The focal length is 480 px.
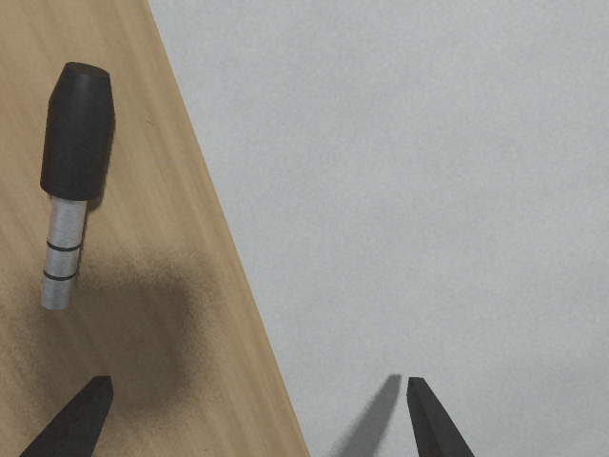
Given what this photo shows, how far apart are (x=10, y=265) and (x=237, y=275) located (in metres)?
0.052

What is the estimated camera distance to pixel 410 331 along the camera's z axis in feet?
0.390

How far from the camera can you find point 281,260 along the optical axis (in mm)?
110

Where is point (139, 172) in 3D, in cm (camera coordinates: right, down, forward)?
(-3.4, -1.2, 10.0)

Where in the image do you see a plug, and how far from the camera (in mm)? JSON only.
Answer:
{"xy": [72, 169], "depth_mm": 88}

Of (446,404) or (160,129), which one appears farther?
(446,404)

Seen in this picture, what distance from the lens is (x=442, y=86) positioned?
3.64 inches

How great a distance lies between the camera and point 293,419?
131mm

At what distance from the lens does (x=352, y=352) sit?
0.122 meters

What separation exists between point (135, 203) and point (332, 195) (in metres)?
0.042

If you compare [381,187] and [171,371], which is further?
[171,371]

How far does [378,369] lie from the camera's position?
12.4 cm

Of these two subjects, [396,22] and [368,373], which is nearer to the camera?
[396,22]

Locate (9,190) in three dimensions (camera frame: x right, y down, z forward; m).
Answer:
(-0.063, -0.008, 0.102)

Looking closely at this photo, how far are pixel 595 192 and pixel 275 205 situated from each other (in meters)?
0.068

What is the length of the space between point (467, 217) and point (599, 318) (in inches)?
1.77

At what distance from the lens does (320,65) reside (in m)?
0.091

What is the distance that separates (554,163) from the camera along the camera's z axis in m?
0.099
